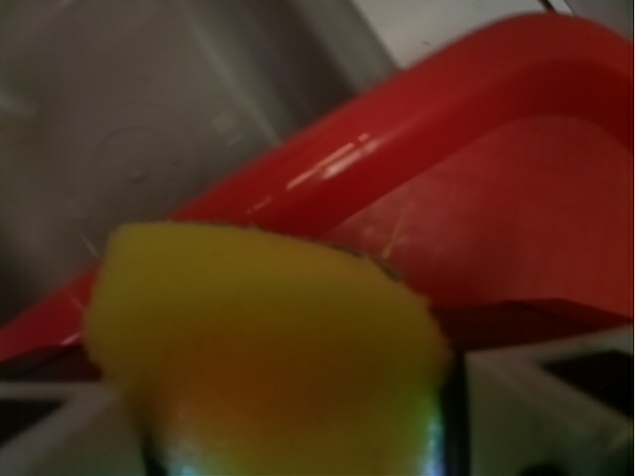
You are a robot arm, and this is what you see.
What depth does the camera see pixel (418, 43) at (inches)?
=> 2.9 inches
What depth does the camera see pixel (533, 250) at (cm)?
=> 7.3 centimeters
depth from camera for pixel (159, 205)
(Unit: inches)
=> 5.3 inches
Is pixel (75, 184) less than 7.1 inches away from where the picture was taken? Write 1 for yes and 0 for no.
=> 1
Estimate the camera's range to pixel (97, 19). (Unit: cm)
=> 13.3 centimeters
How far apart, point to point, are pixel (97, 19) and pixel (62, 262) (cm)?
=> 10.8 centimeters
